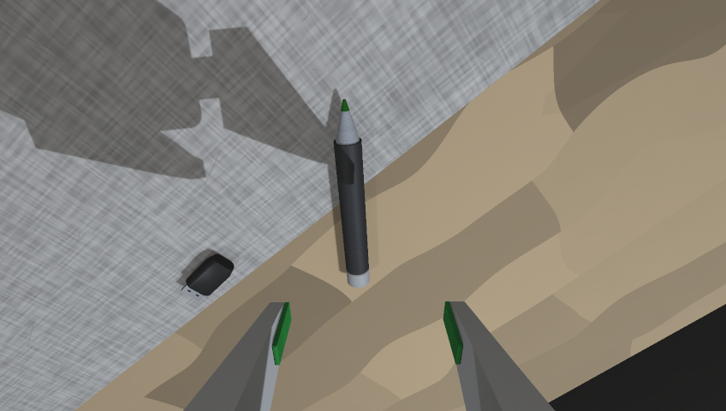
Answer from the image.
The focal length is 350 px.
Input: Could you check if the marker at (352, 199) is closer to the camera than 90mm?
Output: No
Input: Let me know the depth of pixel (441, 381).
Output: 329mm
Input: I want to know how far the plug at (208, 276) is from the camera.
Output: 224mm
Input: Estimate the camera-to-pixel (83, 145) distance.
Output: 185mm
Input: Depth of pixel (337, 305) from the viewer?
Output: 265mm
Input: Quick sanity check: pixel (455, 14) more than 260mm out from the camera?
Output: No
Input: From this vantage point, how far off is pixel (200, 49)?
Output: 169mm
